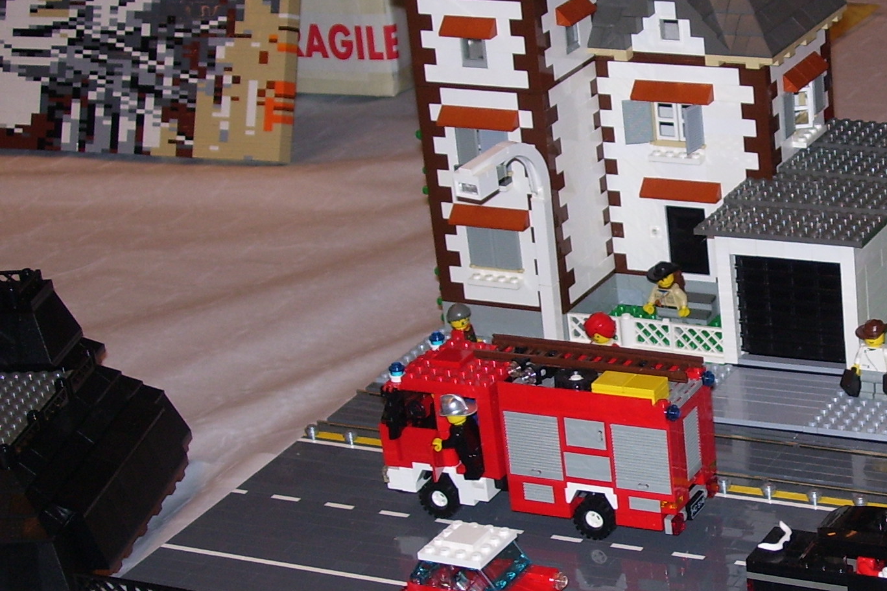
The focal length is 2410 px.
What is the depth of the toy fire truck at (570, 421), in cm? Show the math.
Edges: (379, 423), (715, 452)
Actual span: about 16.4 cm
Apparent span = sqrt((715 - 379)^2 + (452 - 423)^2) = 337 px
Depth = focal length * actual span / apparent span = 2410 * 16.4 / 337 = 117.3 cm
